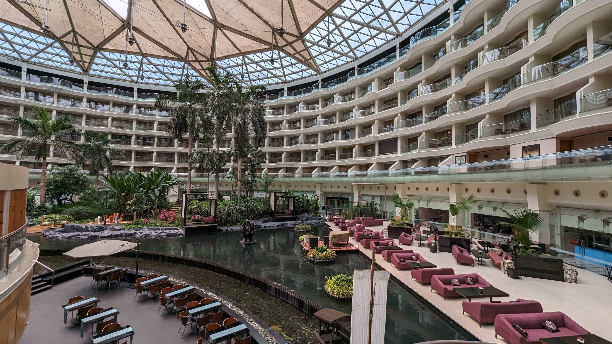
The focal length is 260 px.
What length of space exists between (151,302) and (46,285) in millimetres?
5012

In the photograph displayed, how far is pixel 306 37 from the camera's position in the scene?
1404 inches

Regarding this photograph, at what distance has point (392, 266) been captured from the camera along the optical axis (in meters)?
13.4

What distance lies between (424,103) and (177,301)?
94.4ft

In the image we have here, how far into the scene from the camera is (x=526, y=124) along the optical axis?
722 inches

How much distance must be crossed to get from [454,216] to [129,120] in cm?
5461

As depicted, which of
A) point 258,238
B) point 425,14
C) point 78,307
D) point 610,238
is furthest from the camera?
point 425,14

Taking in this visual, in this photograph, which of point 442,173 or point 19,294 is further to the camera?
point 442,173

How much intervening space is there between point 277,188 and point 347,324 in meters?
41.8

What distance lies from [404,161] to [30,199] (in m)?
41.2

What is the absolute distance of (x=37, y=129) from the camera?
1022 inches

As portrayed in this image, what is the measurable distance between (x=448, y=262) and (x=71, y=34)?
172ft

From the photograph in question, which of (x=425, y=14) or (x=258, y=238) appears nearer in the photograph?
(x=258, y=238)

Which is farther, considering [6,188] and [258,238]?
[258,238]

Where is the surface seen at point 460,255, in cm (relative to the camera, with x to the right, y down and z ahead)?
(796, 427, 1334)

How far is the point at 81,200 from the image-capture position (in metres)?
30.1

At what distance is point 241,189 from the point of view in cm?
3294

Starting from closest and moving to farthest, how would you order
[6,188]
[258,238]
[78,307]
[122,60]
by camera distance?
1. [6,188]
2. [78,307]
3. [258,238]
4. [122,60]

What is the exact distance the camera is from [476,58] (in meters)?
23.7

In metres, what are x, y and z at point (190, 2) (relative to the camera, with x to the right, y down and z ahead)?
(-14.09, -20.77, 31.72)

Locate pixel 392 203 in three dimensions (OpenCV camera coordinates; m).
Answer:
(10.28, 3.70, 30.94)

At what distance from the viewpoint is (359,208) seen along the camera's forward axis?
102 ft

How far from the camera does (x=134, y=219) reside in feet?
87.7
